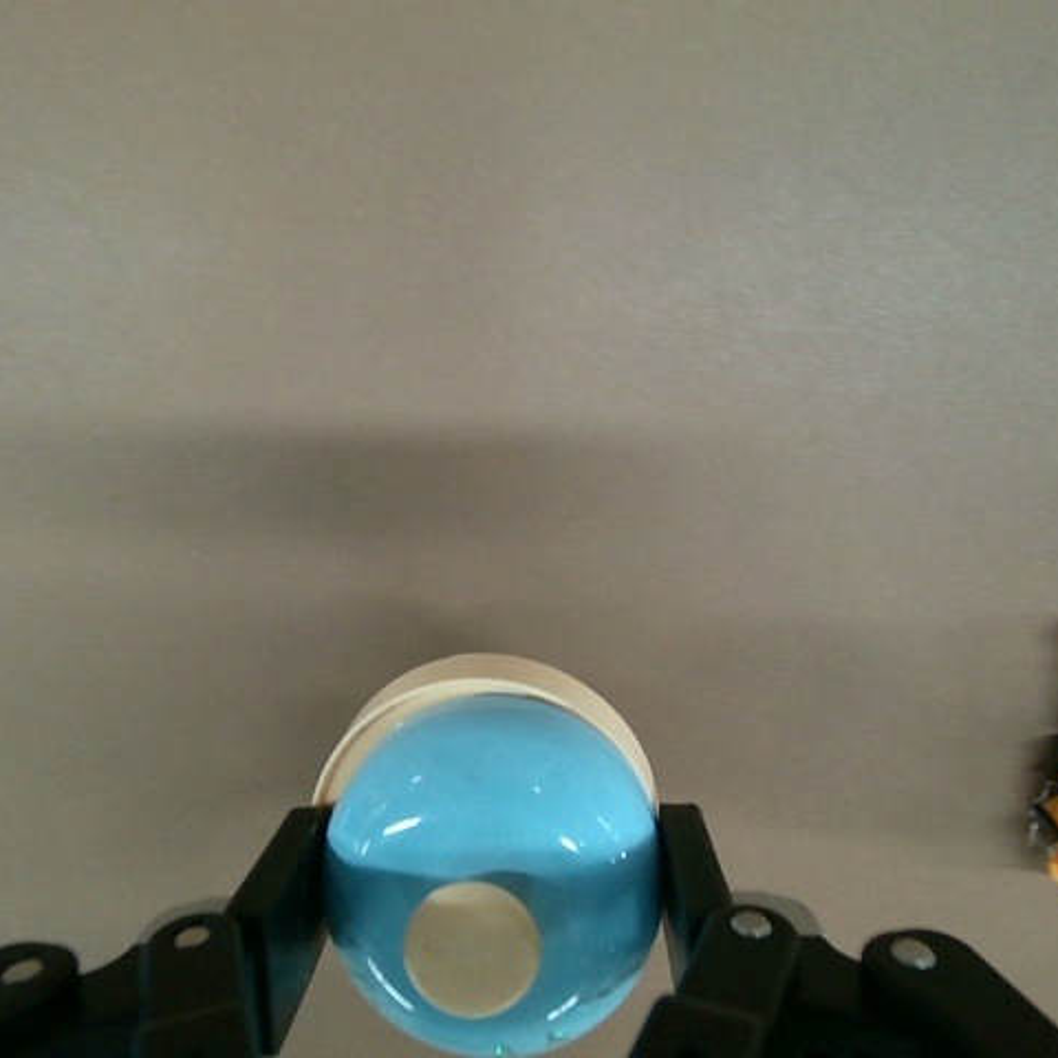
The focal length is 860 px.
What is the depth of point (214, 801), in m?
0.268
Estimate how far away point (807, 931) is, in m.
0.257
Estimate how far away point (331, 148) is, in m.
0.231
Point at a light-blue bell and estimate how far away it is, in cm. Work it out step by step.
Position in the image: (492, 871)
Endpoints: (328, 863), (658, 846)
Apparent size = sqrt((658 - 328)^2 + (863 - 846)^2) = 330 px
True size ≈ 5.1 cm
Depth = focal length * true size / apparent size = 860 * 5.1 / 330 = 13.3 cm
